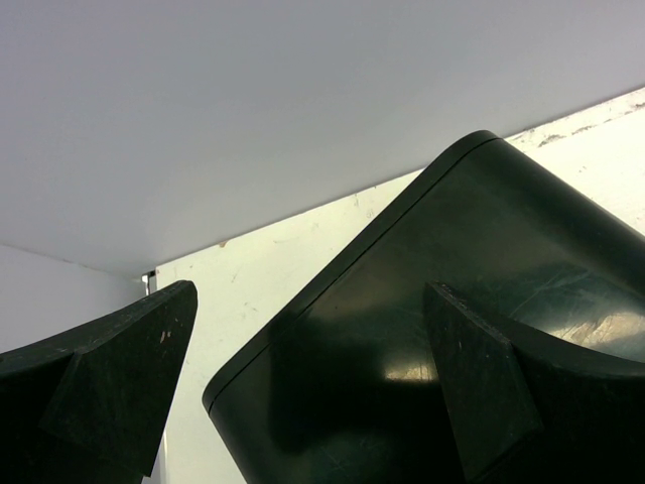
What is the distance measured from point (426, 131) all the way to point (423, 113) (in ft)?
0.078

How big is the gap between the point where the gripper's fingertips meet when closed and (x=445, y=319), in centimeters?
5.1

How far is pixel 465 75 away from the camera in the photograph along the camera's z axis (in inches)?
10.34

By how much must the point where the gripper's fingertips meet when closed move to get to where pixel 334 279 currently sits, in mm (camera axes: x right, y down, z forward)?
(9, -2, 22)

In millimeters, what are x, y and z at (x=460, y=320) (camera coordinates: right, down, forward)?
(39, 21, 113)

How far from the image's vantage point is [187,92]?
22.8 cm

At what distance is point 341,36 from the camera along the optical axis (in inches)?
8.48

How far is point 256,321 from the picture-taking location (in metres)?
0.374

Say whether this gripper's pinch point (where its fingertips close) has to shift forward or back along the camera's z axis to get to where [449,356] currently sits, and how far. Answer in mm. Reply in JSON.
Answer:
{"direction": "back", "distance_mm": 28}

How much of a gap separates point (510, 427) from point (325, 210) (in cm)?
30.8

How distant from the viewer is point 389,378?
15.1 cm

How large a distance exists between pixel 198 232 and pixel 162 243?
3.8 cm

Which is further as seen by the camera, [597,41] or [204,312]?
[204,312]

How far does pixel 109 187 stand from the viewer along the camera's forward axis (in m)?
0.291

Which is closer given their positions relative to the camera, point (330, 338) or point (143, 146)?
point (330, 338)

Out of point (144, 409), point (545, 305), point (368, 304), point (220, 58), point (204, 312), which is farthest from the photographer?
point (204, 312)

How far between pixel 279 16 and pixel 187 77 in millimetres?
61

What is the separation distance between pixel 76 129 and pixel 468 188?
226 mm

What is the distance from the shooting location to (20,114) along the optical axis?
217mm

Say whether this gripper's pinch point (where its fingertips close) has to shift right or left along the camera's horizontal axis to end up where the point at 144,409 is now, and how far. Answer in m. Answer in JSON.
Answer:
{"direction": "left", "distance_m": 0.044}

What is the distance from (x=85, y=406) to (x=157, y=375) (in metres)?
0.035

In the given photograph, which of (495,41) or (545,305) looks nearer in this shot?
(545,305)

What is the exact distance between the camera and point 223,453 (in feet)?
1.157

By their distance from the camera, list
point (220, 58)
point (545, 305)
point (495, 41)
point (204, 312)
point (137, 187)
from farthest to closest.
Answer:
point (204, 312)
point (137, 187)
point (495, 41)
point (220, 58)
point (545, 305)

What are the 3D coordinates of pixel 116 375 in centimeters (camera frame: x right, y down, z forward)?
(-5.1, 3.1, 9.4)

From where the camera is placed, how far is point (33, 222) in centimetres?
31.2

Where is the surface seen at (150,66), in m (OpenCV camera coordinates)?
(-0.093, -0.096, 0.207)
